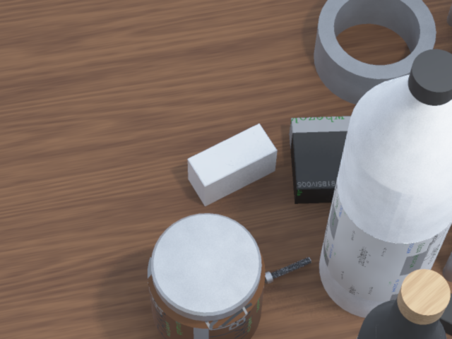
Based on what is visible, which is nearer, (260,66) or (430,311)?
(430,311)

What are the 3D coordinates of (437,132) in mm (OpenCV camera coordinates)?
(129, -23, 698)

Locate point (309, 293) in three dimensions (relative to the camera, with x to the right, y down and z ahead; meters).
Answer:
(0.069, 0.102, 0.942)

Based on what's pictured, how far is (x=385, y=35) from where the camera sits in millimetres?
1058

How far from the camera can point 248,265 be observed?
84.4 cm

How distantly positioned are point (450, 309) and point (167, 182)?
26.2 cm

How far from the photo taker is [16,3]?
42.13 inches

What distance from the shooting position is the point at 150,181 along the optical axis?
98.7cm

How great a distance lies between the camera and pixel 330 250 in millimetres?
883

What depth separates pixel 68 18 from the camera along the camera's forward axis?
106.3 centimetres

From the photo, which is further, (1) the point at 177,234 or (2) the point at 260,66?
(2) the point at 260,66

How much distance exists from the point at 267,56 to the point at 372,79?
4.41 inches

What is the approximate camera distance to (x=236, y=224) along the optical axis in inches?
33.80

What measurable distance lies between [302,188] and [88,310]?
0.203 metres

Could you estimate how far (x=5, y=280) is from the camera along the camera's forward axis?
944 millimetres

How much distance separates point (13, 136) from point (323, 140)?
0.893 feet
